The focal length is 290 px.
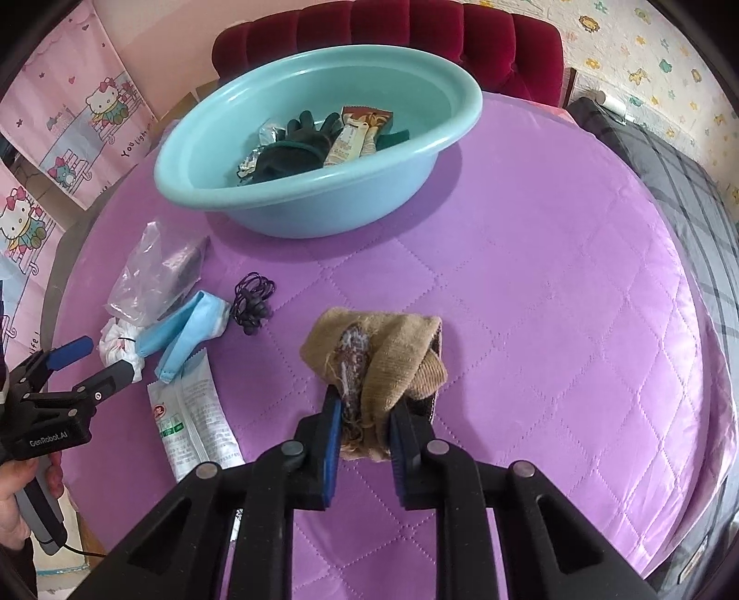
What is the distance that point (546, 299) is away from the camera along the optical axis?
17.5 cm

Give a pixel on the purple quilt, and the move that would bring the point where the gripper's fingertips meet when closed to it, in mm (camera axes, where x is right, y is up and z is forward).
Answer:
(530, 286), offset (120, 61, 52)

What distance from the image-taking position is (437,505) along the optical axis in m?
0.067

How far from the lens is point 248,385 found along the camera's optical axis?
0.187m

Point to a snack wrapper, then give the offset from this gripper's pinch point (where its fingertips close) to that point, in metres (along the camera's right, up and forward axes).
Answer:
[355, 134], offset (-0.009, 0.209, 0.095)

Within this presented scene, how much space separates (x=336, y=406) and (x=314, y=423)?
1.1cm

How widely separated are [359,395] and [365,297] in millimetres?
97

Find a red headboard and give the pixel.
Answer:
[393, 41]

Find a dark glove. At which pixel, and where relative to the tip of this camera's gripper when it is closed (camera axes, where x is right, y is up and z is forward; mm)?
(295, 143), offset (-61, 191, 80)

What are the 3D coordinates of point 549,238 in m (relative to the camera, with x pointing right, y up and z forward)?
(0.153, 0.067, 0.191)

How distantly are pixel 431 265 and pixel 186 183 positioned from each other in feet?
0.635

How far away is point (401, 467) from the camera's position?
7.8cm

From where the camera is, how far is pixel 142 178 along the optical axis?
0.302m

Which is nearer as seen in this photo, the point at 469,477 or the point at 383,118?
the point at 469,477

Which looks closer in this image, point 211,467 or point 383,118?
point 211,467

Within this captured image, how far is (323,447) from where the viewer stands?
8.1 centimetres

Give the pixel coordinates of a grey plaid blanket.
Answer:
[683,184]

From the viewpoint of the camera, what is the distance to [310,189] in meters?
0.119

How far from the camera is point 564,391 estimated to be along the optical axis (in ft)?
0.495

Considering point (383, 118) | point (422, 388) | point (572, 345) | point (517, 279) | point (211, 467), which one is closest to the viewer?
point (211, 467)

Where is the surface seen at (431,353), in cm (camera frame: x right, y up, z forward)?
(2.8, -1.4, 11.6)

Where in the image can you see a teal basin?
(314,194)

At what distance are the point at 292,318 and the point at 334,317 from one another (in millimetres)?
75
